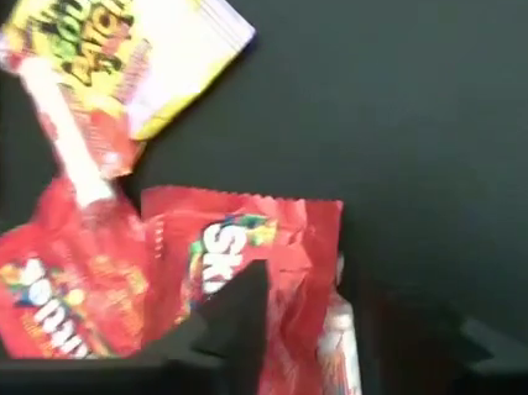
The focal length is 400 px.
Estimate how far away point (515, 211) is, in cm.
11.6
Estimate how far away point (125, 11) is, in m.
0.138
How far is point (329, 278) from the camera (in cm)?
11.6
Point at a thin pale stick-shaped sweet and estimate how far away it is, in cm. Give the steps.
Position in the image: (340, 353)
Edges: (321, 362), (358, 359)
Apparent span = sqrt((358 - 321)**2 + (362 - 359)**2) = 37 px
Physical span ~ 1.2 cm
Depth = focal length * physical span / apparent span = 400 * 1.2 / 37 = 13.0 cm
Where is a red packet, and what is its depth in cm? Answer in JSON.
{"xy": [293, 270], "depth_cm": 11.8}
